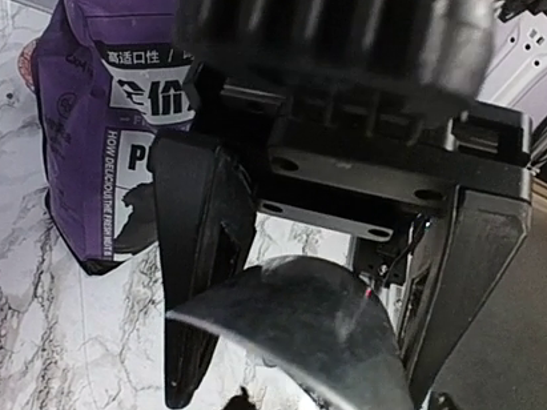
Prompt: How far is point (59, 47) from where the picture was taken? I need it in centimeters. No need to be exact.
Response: Roughly 30 centimetres

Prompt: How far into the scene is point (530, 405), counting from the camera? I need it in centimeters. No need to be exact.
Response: Roughly 48 centimetres

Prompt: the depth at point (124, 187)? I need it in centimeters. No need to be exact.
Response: Roughly 35 centimetres

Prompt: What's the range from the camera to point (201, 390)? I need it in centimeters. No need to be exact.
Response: Roughly 41 centimetres

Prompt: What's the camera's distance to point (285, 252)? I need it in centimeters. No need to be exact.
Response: Roughly 52 centimetres

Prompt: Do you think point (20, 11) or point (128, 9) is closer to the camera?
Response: Point (128, 9)

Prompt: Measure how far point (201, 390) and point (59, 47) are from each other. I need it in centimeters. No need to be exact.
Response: Roughly 32 centimetres

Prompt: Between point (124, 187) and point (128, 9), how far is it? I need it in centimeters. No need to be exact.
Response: Roughly 15 centimetres

